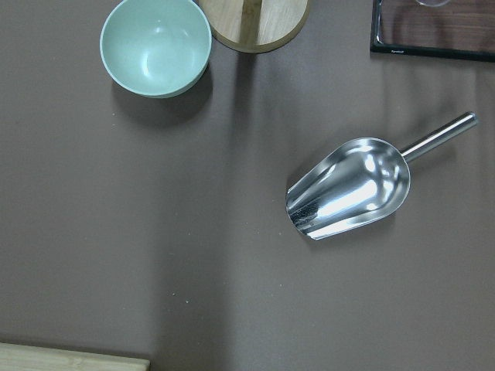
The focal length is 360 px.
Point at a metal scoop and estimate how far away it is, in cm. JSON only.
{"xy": [358, 185], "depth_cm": 43.0}
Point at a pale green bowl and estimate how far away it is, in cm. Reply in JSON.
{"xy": [155, 42], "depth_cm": 47.5}
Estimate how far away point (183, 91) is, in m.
0.44
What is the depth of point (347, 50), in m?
0.48
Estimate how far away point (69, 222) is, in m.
0.46
